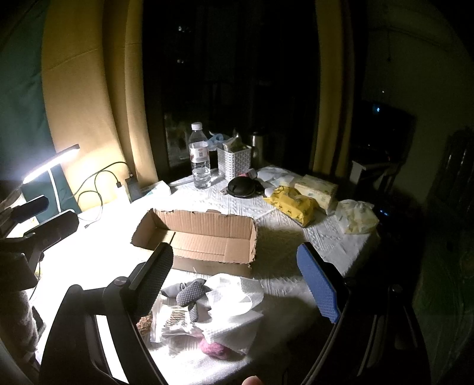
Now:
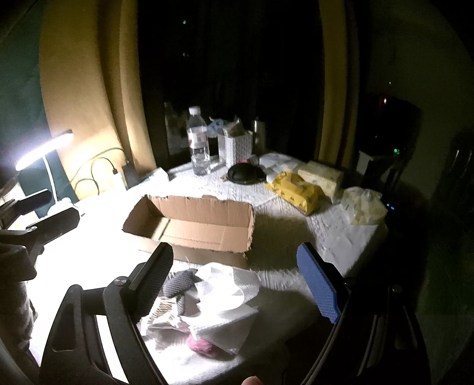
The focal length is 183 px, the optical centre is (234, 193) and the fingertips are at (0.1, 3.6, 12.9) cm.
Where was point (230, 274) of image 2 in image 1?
[238, 283]
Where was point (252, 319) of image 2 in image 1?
[258, 323]
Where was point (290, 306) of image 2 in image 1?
[290, 310]
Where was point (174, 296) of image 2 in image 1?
[186, 305]
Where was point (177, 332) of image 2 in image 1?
[190, 337]
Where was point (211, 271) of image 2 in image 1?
[220, 281]
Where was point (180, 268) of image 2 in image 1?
[189, 278]
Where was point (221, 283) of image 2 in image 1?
[229, 291]
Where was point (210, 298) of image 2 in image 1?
[220, 306]
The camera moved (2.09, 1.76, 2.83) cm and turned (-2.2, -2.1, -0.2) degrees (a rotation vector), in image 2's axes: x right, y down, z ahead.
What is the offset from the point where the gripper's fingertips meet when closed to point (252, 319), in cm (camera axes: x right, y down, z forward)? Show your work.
Match in image 1: (258, 323)
Lens distortion: too large to triangulate
Estimated depth ≈ 21.9 cm
Right of the camera ≈ 2.6 cm
Down from the camera ≈ 18.4 cm
Offset = (right, down, depth) - fingertips = (2.6, 18.4, 21.9) - (0.1, 3.6, 12.9) = (2.5, 14.8, 9.0) cm
If I closed now, would that point be between the fingertips? no
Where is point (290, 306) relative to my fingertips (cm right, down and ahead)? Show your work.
Match in image 1: (290, 310)
Lens distortion: too large to triangulate
Estimated depth ≈ 26.0 cm
Right of the camera ≈ 9.5 cm
Down from the camera ≈ 19.4 cm
Offset = (right, down, depth) - fingertips = (9.5, 19.4, 26.0) - (0.1, 3.6, 12.9) = (9.4, 15.8, 13.1) cm
If I closed now, would that point be between the fingertips? no
